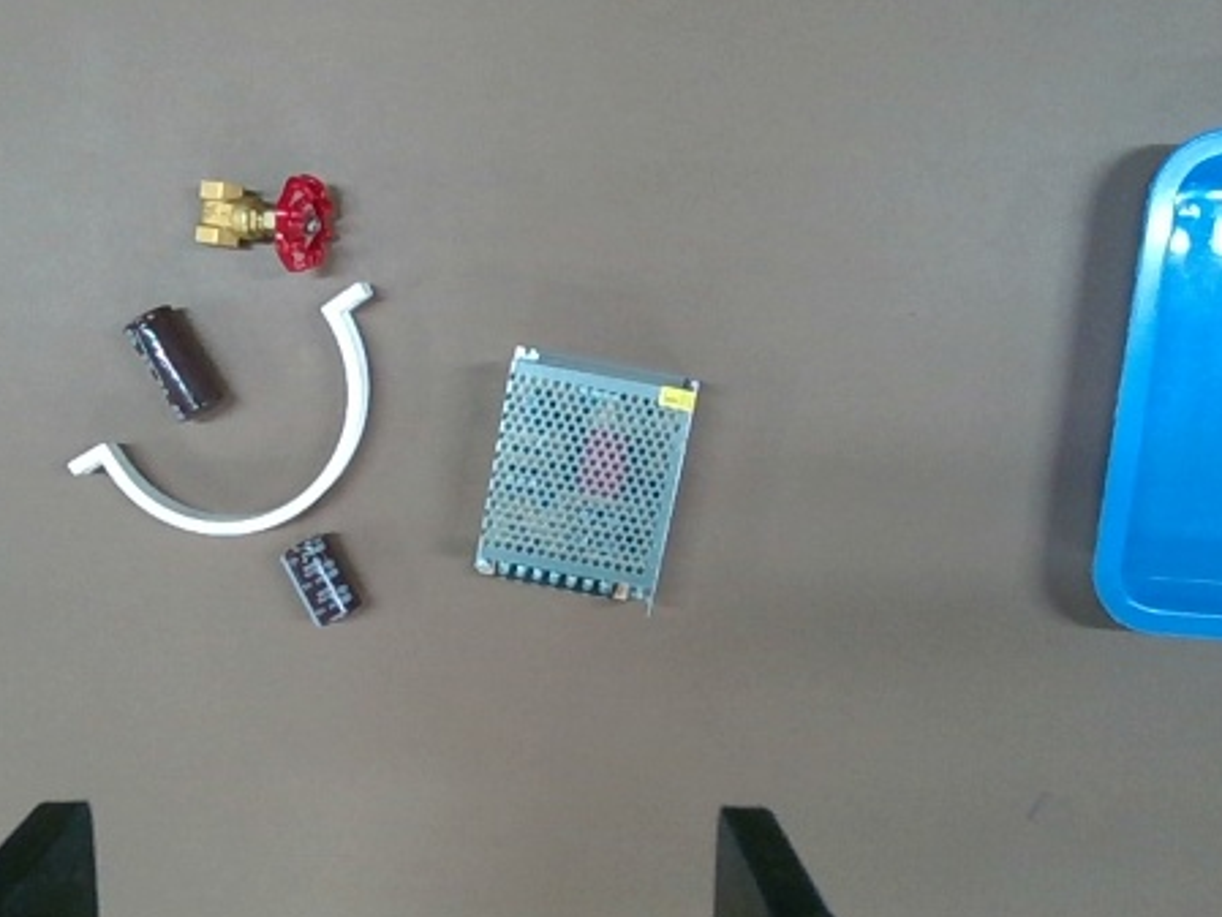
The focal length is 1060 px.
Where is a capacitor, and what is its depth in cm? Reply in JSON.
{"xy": [164, 338], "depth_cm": 57.9}
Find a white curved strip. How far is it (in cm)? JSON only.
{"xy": [110, 455], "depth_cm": 59.5}
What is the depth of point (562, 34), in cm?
56.9
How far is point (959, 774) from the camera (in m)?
0.610
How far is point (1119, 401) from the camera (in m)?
0.548
